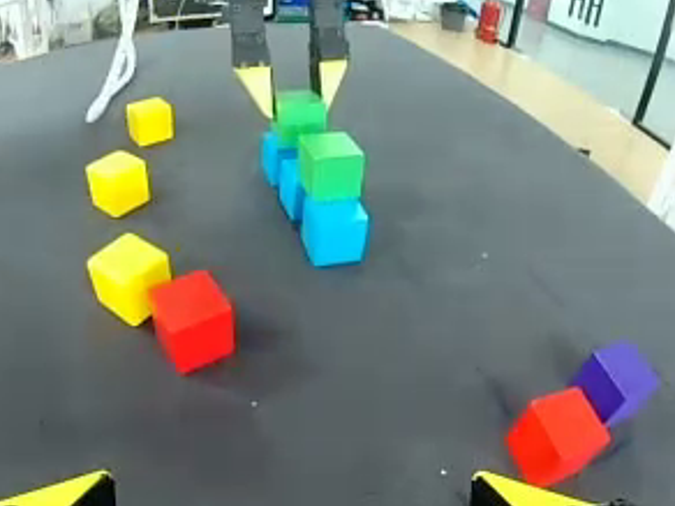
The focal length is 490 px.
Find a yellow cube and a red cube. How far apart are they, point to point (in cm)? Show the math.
Yellow cube: pixel (128, 266), depth: about 22.2 cm
Red cube: pixel (190, 308), depth: about 20.6 cm
Offset in the image plane: about 4.1 cm
Depth offset = 22.2 - 20.6 = 1.6 cm
Total distance = sqrt(offset in the image plane^2 + depth offset^2) = sqrt(4.1^2 + 1.6^2) = 4.4 cm
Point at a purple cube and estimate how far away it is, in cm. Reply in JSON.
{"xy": [616, 377], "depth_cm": 19.4}
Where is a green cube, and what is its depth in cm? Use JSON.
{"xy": [334, 162], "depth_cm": 25.0}
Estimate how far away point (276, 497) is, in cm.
17.8
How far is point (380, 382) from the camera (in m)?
0.220
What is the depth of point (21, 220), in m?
0.296
